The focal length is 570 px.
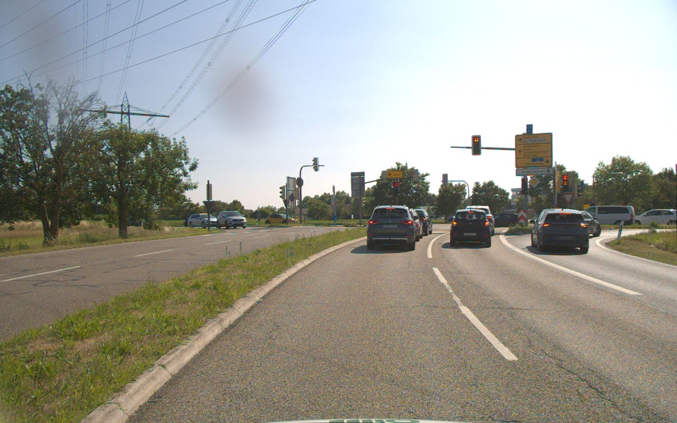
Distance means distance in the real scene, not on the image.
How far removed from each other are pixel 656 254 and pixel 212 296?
1666cm

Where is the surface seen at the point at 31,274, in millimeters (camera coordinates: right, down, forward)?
(-6812, 1382, 12393)

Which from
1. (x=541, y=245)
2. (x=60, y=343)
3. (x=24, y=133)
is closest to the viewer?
(x=60, y=343)

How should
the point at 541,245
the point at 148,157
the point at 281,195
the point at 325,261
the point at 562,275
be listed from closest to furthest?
the point at 562,275, the point at 325,261, the point at 541,245, the point at 148,157, the point at 281,195

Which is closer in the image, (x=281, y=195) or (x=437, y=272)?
(x=437, y=272)

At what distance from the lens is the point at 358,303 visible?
901 cm

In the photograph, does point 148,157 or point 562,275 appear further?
point 148,157

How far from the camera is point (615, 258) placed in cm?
1755

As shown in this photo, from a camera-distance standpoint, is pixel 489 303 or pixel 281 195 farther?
pixel 281 195

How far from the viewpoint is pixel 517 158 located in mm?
40129

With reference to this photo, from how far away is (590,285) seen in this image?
37.8 feet

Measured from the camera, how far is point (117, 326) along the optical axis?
6307 millimetres

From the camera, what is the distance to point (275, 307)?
8.55m

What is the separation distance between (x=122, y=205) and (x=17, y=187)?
8009 mm

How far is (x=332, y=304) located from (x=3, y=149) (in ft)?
64.6

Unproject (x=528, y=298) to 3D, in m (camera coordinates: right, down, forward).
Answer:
(3.08, 1.45, 9.54)

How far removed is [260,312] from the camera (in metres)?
8.14

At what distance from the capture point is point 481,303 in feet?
29.8

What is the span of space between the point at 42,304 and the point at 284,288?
396cm

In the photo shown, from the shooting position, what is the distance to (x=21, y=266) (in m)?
14.0

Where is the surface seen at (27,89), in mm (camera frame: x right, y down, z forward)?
(-12016, -4291, 21590)

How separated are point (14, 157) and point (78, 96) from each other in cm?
393

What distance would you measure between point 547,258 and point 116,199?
22599mm
